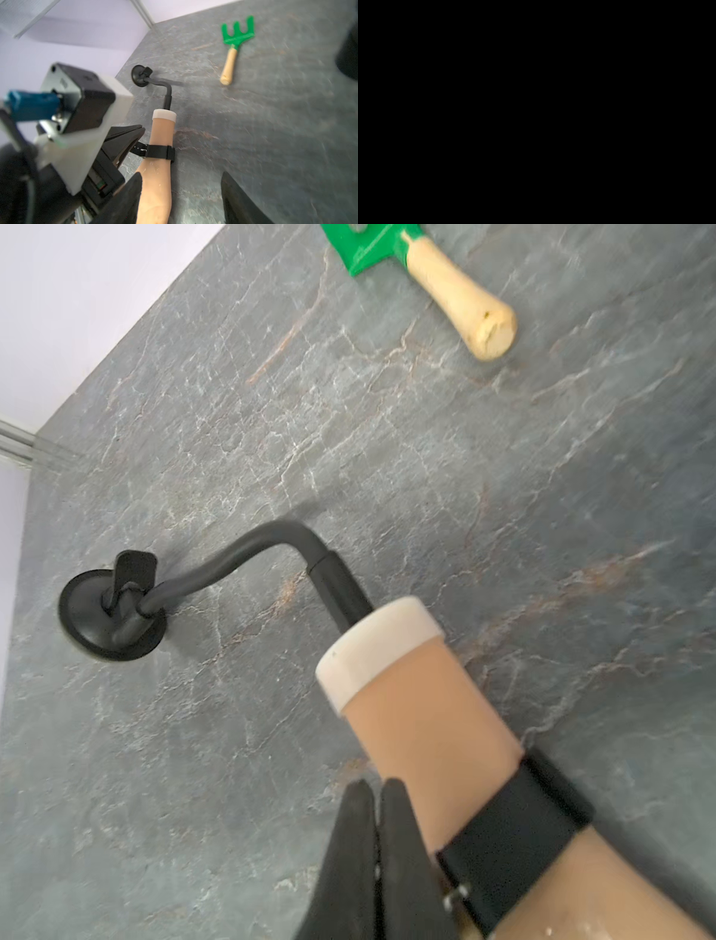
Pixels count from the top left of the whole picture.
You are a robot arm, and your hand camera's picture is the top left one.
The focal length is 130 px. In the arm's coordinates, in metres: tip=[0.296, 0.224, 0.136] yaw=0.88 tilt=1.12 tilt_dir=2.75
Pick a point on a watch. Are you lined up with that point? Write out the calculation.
Watch: at (158, 152)
Going straight down, the gripper lands at: (224, 188)
Offset right in the image ≈ -0.091 m
Offset up in the image ≈ 0.051 m
Image right, in the arm's axes = (cos(yaw), sin(yaw)) = (cos(0.88), sin(0.88)) = (0.637, 0.771)
Image up, in the arm's axes = (-sin(yaw), cos(yaw)) = (-0.771, 0.637)
Move = offset right * image right + offset up * image up = -0.091 * (0.637, 0.771) + 0.051 * (-0.771, 0.637) = (-0.097, -0.038) m
Target = tip + move = (0.296, 0.224) + (-0.097, -0.038) = (0.199, 0.186) m
Distance to move = sqrt((-0.097)^2 + (-0.038)^2) = 0.104 m
Lined up (within 0.02 m)? 0.104 >= 0.02, so no
